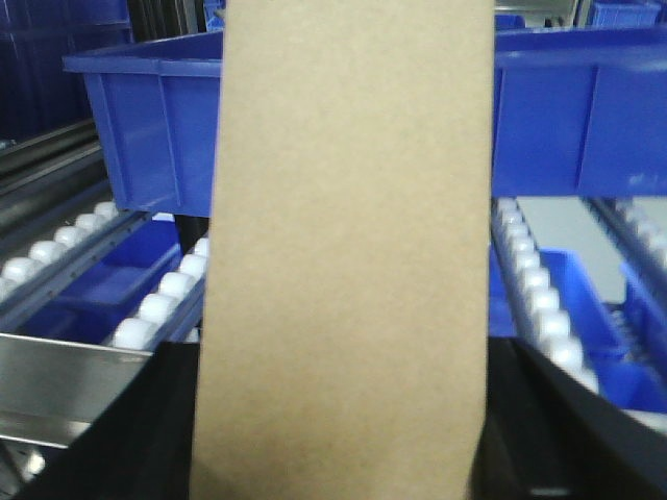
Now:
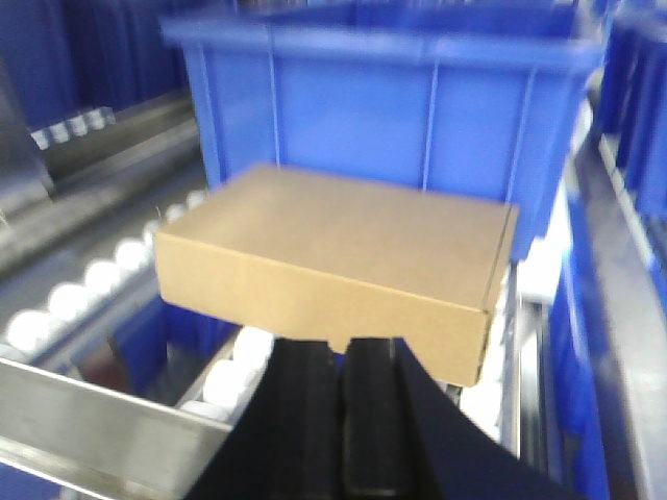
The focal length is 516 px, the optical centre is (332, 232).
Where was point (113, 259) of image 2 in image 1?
[28, 257]
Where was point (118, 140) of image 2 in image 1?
[24, 159]
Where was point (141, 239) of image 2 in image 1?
[53, 240]
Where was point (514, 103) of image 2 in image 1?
hidden
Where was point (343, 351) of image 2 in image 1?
[225, 307]
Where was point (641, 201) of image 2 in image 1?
hidden
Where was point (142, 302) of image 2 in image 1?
[57, 291]
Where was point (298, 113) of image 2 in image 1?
[187, 130]
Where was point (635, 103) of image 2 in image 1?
hidden
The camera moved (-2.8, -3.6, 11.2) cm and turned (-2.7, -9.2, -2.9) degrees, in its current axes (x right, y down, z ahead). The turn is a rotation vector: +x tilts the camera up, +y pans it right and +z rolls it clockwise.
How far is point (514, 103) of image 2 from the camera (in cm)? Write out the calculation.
Same point in image 1: hidden, so can't triangulate
Estimated depth: about 37.1 cm
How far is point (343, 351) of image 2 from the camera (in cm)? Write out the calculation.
Same point in image 1: (225, 307)
Lens distortion: small
Without the rotation = (225, 307) rotated by (2.7, 9.2, 2.9) degrees = (307, 278)
Parallax in y = 278 - 351 = -73 px
Pixels from centre = 278 - 232 = 46 px
Depth = (focal length * move down - pixels from centre * move ahead) / parallax = (516 * (-3.6) - 46 * 11.2) / (-73) = (-1857.6 - 515.2) / (-73) = -2372.8 / (-73) = 32.5 cm
